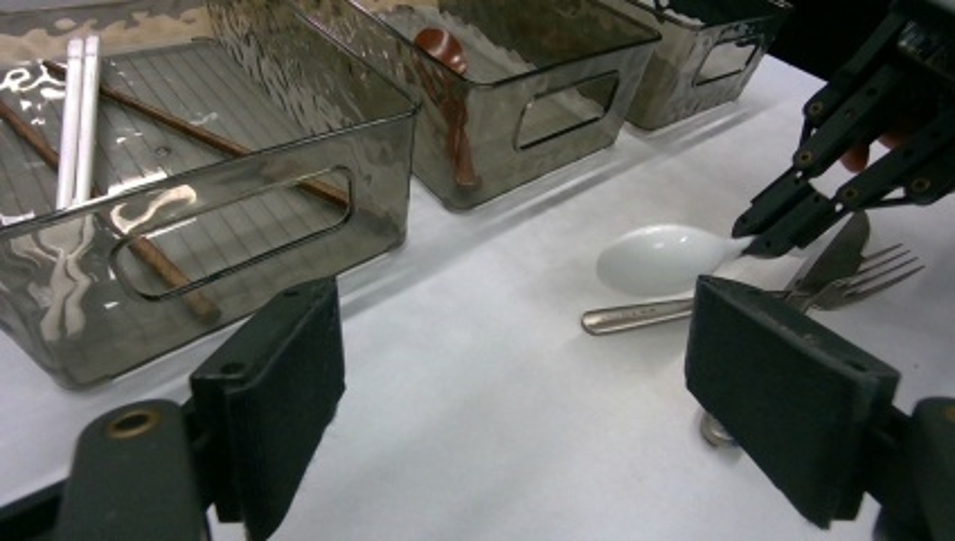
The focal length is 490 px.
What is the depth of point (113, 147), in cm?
26.4
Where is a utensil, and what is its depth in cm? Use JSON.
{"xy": [836, 262], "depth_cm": 28.6}
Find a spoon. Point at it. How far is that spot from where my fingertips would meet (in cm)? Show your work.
Where the fingertips would meet: at (518, 303), depth ≈ 11.4 cm
Spoon: at (654, 260), depth ≈ 21.8 cm
Forward = object depth - fingertip depth = 21.8 - 11.4 = 10.4 cm
Right of the fingertips ≈ 6.9 cm
Down from the fingertips ≈ -1.2 cm
Total distance = sqrt(forward^2 + right^2 + down^2) = sqrt(10.4^2 + 6.9^2 + (-1.2)^2) = 12.5 cm
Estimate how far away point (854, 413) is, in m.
0.062
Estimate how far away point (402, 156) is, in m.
0.206
